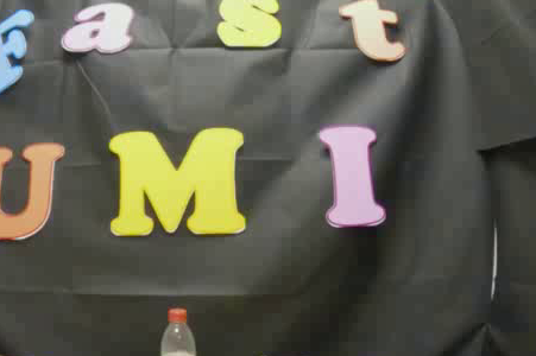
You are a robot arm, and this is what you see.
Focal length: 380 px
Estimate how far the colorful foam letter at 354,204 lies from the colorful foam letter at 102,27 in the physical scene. 98.2cm.
